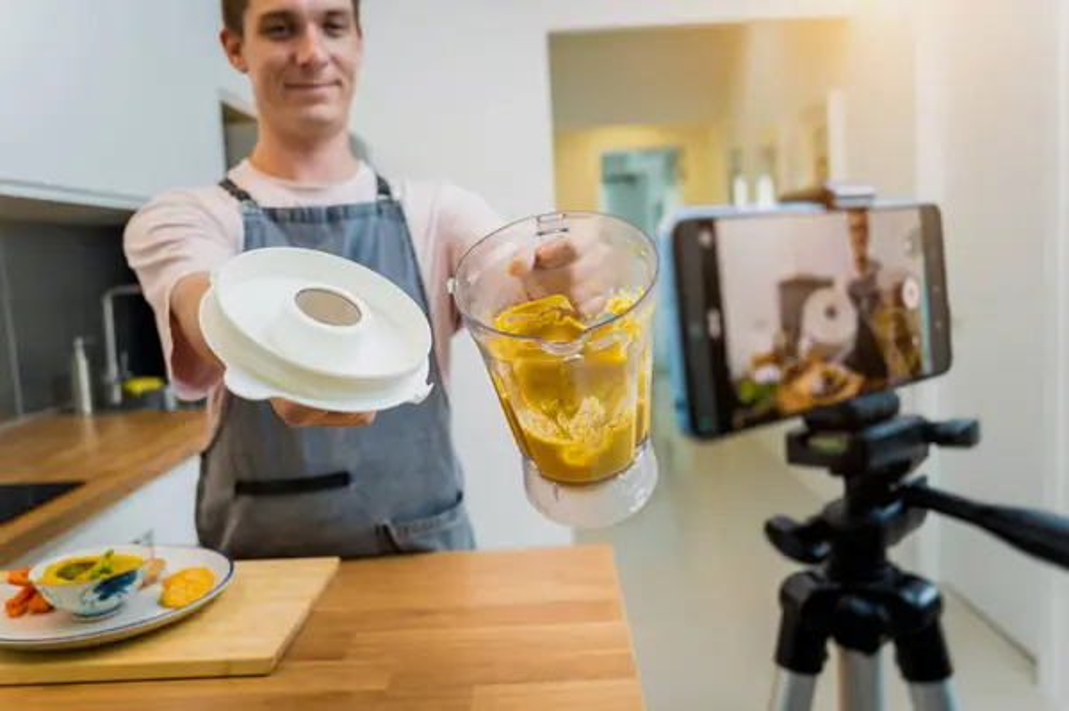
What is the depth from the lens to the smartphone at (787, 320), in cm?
64.9
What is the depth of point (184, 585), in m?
0.706
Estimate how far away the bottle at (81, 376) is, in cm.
155.2
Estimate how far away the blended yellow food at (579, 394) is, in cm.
47.8
